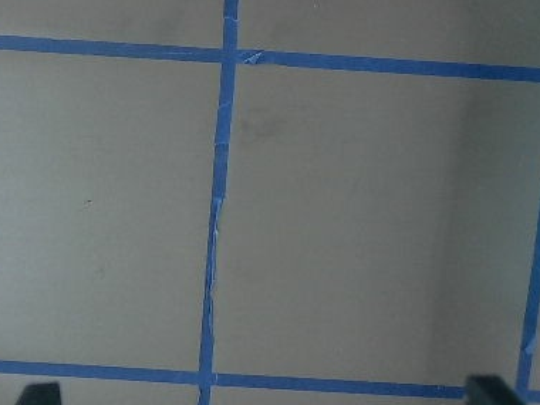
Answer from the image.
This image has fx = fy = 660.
The camera is separated from pixel (253, 265) by 0.490 meters.
Along the camera's viewing axis, pixel (130, 388) is 0.501 meters out.
The range from the camera to pixel (243, 343) is 0.501 meters.
The distance from the camera to pixel (310, 205) is 0.485 meters.
The depth of pixel (256, 296) is 0.495 meters.
From the viewpoint of this photo, pixel (515, 188) is 0.496 meters away.
distance from pixel (515, 188) to pixel (253, 265) is roughly 0.197 meters
